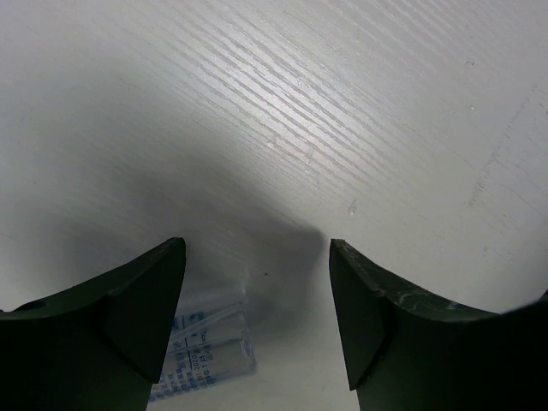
Relative to the camera, point (x=128, y=30) sits at a depth of 13.0 centimeters.
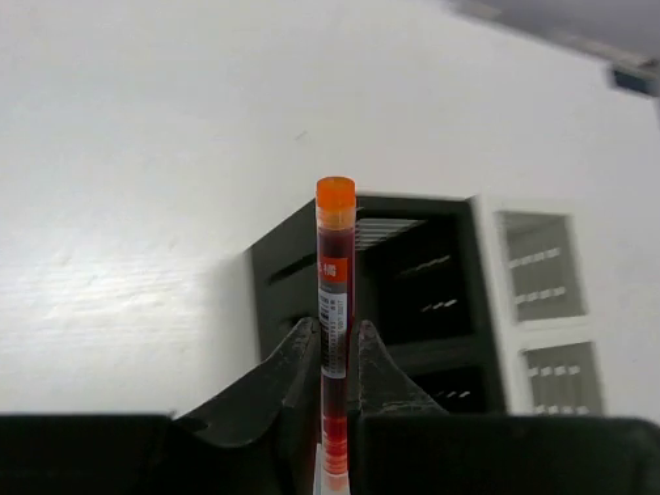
Relative to the camera, point (x=284, y=84) sits at a depth of 43.8 centimeters.
